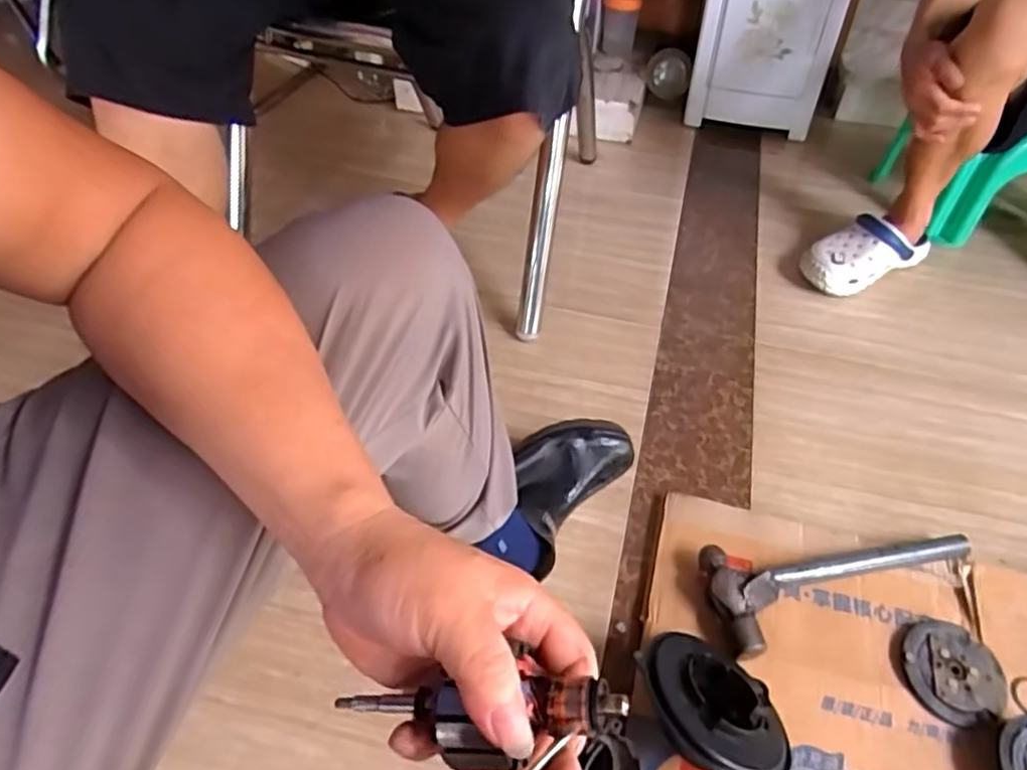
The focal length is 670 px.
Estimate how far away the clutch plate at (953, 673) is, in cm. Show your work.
Opposite edges: (905, 626), (999, 719)
Actual size ~ 14.1 cm
Apparent size = sqrt((999 - 905)**2 + (719 - 626)**2) = 132 px
Distance = focal length * actual size / apparent size = 670 * 14.1 / 132 = 71.6 cm
